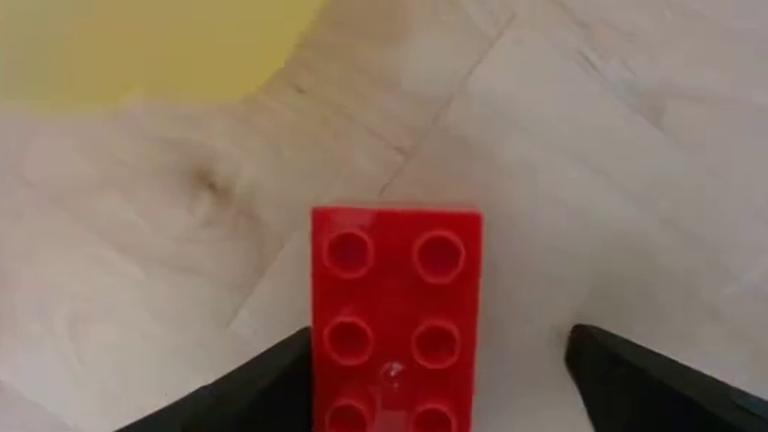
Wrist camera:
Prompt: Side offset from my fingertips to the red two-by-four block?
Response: Left: 1.2 cm

